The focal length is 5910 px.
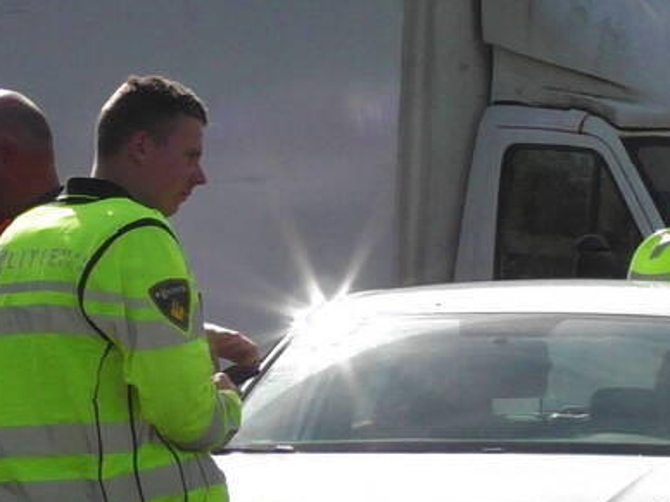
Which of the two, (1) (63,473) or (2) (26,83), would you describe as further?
(2) (26,83)

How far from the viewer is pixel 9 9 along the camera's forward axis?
2687cm

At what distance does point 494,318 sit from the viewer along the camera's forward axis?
17.4 m

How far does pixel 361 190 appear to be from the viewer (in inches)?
990

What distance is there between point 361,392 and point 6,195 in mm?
4905

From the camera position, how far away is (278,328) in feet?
84.2

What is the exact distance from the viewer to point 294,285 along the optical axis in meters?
25.4

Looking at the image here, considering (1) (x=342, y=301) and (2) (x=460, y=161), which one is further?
(2) (x=460, y=161)

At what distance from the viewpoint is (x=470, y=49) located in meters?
25.5

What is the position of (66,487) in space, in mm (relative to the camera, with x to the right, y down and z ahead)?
(-475, 419, 10471)

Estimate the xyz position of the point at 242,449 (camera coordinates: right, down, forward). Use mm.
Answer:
(-260, 558, 16612)

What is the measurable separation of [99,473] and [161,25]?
15896 millimetres

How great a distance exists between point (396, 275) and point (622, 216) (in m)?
1.05

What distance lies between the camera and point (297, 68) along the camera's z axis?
1011 inches

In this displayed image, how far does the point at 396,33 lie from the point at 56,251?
48.2 ft

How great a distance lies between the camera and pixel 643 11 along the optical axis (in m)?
25.3

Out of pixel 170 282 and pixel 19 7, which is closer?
pixel 170 282

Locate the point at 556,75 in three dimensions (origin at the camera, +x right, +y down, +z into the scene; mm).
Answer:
(952, -756, 25326)

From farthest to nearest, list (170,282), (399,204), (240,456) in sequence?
(399,204) → (240,456) → (170,282)

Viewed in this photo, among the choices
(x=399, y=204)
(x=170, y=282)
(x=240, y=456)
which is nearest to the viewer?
(x=170, y=282)

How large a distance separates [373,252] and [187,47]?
67.6 inches

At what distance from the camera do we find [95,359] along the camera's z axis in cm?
1057

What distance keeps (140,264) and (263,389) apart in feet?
22.8
